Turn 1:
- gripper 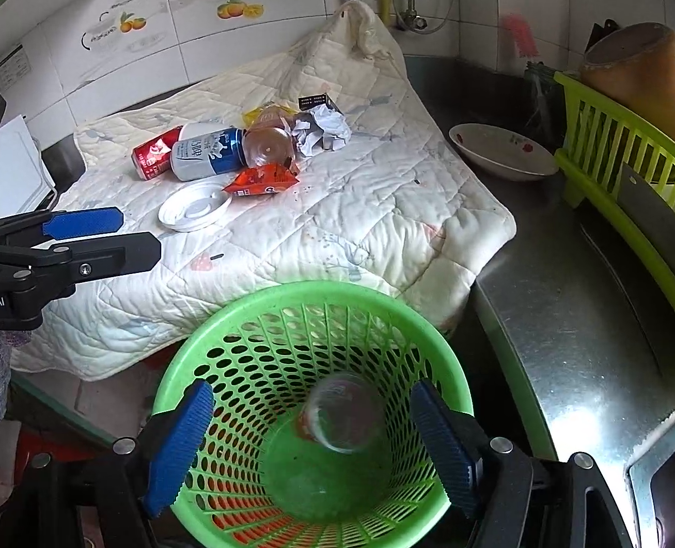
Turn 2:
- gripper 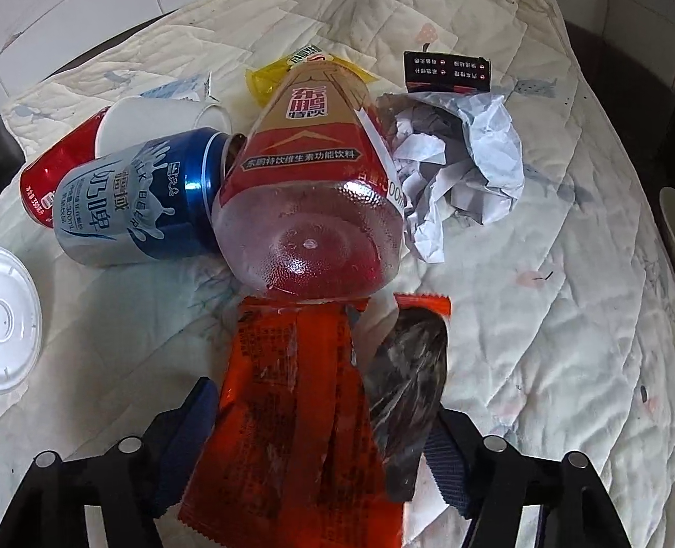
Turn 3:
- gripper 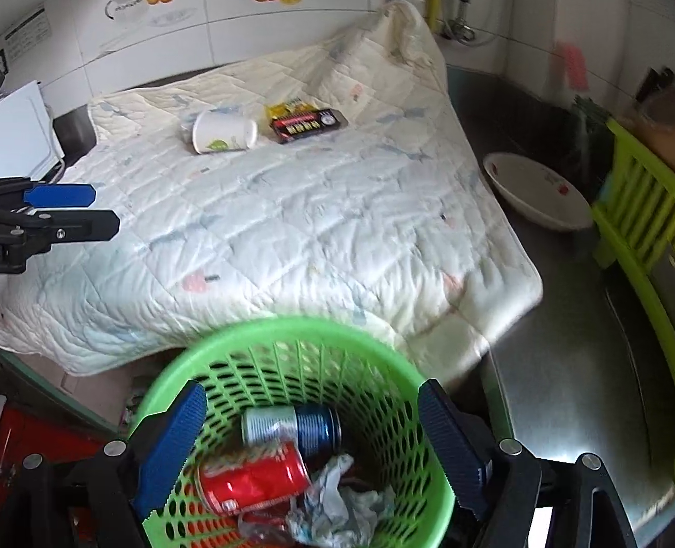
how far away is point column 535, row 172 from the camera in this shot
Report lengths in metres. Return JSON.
{"result_m": 0.432}
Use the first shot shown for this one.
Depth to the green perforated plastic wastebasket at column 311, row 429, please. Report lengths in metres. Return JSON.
{"result_m": 0.341}
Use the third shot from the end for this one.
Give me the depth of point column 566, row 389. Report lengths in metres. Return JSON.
{"result_m": 0.193}
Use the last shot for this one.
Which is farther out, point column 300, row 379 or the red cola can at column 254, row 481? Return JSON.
{"result": "point column 300, row 379"}
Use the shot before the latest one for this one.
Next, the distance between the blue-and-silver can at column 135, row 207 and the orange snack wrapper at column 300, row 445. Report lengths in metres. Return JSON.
{"result_m": 0.118}
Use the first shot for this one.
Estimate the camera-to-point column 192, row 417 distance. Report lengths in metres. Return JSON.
{"result_m": 0.089}
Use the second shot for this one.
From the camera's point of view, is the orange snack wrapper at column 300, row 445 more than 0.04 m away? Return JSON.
{"result": true}
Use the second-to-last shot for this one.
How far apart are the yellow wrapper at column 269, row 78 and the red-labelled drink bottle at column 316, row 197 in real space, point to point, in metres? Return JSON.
{"result_m": 0.173}
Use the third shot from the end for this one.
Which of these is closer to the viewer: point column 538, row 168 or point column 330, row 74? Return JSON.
{"result": "point column 538, row 168"}
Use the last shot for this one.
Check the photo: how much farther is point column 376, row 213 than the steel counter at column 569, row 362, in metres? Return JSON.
{"result_m": 0.109}
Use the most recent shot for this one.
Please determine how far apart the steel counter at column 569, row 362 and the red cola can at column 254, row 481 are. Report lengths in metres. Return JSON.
{"result_m": 0.319}
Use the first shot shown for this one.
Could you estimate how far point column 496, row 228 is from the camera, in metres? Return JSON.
{"result_m": 0.284}
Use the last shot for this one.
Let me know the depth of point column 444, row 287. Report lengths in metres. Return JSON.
{"result_m": 0.275}
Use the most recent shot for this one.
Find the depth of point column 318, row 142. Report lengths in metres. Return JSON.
{"result_m": 0.467}
